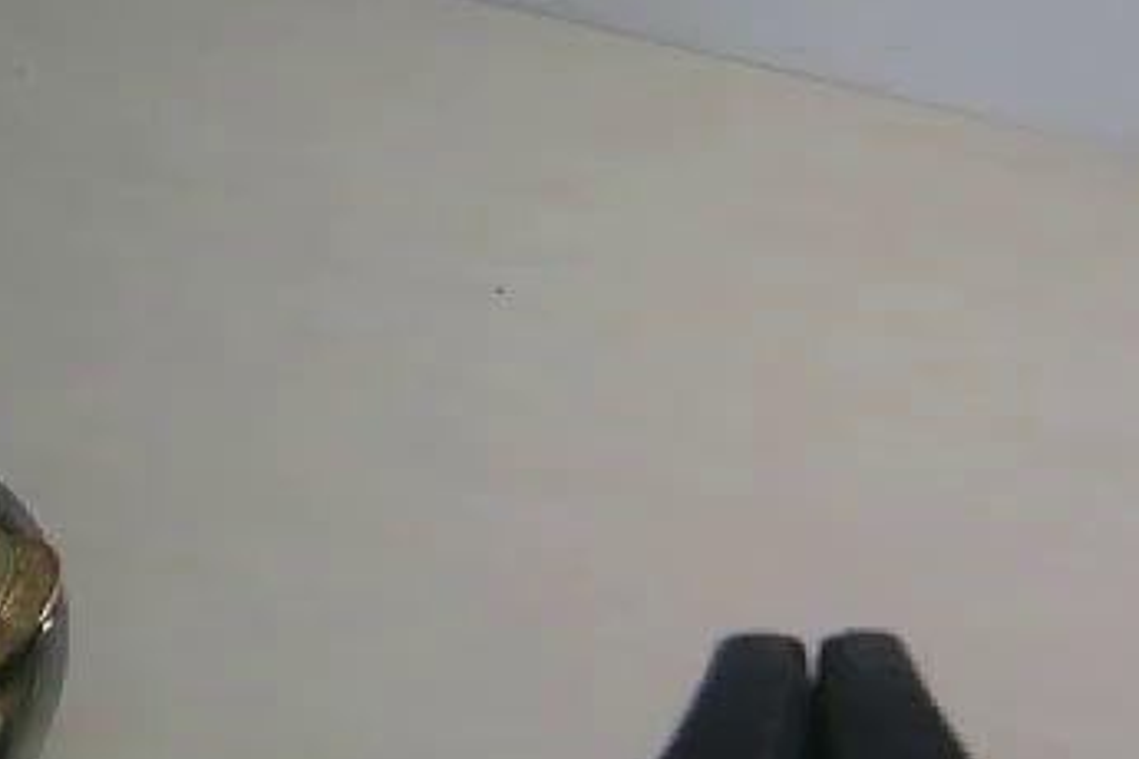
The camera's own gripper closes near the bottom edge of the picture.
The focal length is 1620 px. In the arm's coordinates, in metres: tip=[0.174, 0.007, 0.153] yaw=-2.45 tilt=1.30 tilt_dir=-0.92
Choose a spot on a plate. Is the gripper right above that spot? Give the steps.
Plate: pixel (24, 707)
Where the gripper would land: below the image
Gap right in the image ~ -0.123 m
Gap up in the image ~ 0.135 m
Image right, in the arm's axes = (cos(yaw), sin(yaw)) = (cos(-2.45), sin(-2.45)) = (-0.770, -0.638)
Image up, in the arm's axes = (-sin(yaw), cos(yaw)) = (0.638, -0.770)
Move = gap right * image right + gap up * image up = -0.123 * (-0.770, -0.638) + 0.135 * (0.638, -0.770) = (0.181, -0.025) m
New position = tip + move = (0.174, 0.007) + (0.181, -0.025) = (0.355, -0.018) m
Length of the move = sqrt(0.181**2 + (-0.025)**2) = 0.183 m
Lined up (within 0.02 m)? 0.183 >= 0.02, so no
